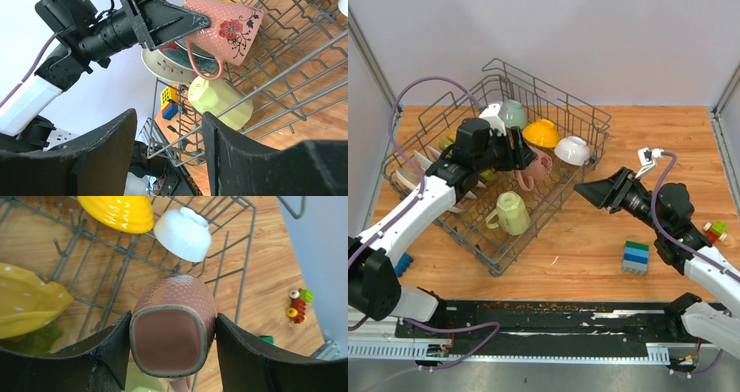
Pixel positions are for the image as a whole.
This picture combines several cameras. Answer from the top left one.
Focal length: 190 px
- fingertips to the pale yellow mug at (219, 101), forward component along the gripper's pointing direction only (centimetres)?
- 11.4 centimetres
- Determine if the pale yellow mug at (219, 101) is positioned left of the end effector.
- Nope
